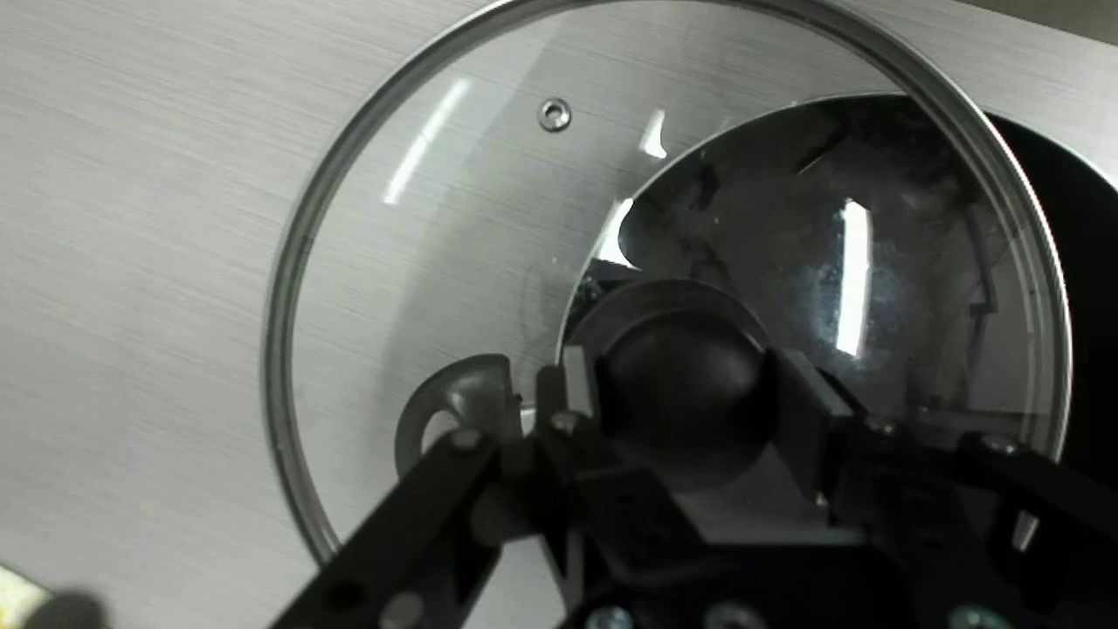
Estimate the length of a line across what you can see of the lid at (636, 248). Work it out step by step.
Real size ≈ 24.3 cm
Opposite edges: (270, 301), (1030, 192)
Size in pixels = √((1030 − 270)² + (301 − 192)²) = 768 px
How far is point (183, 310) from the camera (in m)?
0.422
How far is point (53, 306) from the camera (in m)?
0.437
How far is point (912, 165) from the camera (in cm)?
20.5
